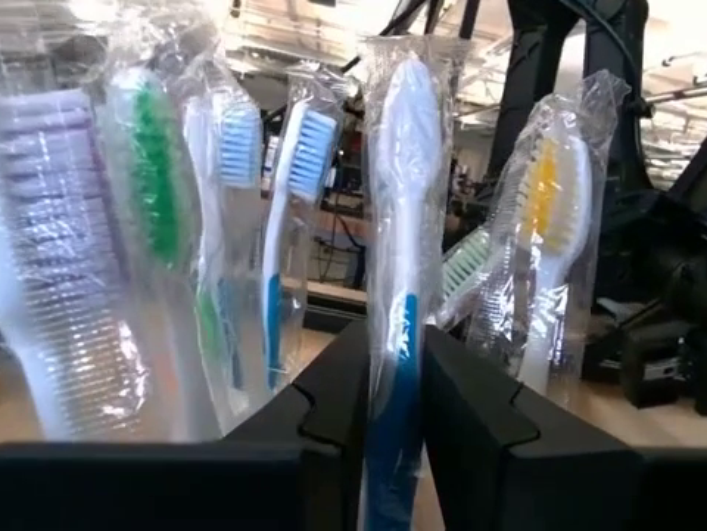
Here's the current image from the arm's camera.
camera range to point (414, 415): 9.1 centimetres
camera range to point (290, 415): 6.5 centimetres
camera range to point (357, 373): 7.9 centimetres
camera range to point (684, 267): 33.4 centimetres
camera range to point (312, 434): 6.0 centimetres
camera range to point (388, 481): 9.0 centimetres
estimated depth of point (656, 68): 396.9 centimetres
est. distance point (312, 434) to point (414, 415): 3.6 centimetres
